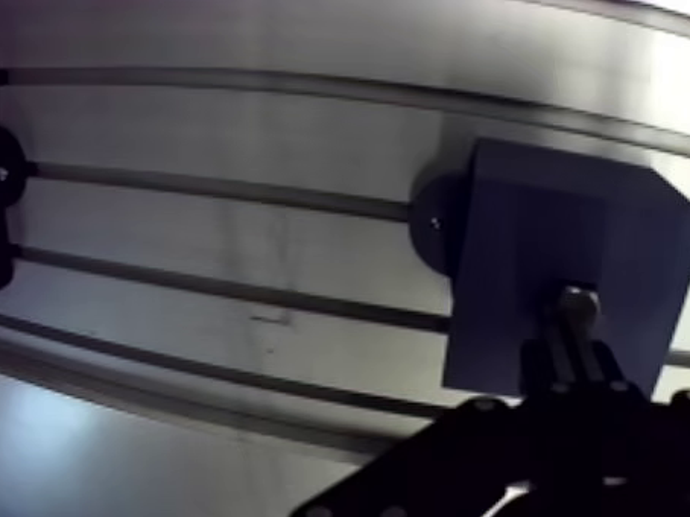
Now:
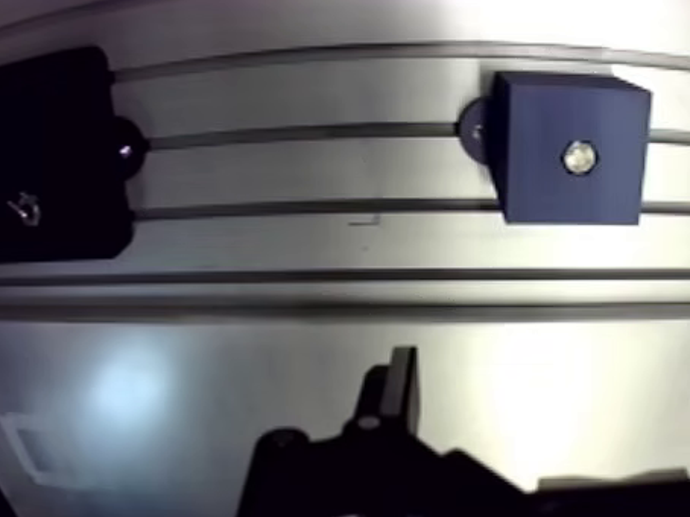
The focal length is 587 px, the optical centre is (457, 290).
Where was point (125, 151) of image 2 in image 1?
[1, 172]
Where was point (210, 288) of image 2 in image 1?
[91, 355]
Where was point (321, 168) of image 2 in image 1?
[220, 237]
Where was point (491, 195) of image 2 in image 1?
[444, 312]
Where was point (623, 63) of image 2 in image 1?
[663, 149]
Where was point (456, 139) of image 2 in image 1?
[405, 227]
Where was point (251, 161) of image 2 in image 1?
[138, 213]
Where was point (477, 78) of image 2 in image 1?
[447, 143]
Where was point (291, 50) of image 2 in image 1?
[198, 70]
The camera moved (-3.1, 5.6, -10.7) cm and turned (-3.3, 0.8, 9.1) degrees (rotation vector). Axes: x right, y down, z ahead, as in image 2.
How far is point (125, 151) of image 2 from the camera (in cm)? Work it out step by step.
In image 1: (1, 172)
Lens distortion: too large to triangulate
Estimated depth ≈ 33.4 cm
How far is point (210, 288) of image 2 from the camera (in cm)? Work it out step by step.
In image 1: (91, 355)
Lens distortion: too large to triangulate
Estimated depth ≈ 39.6 cm
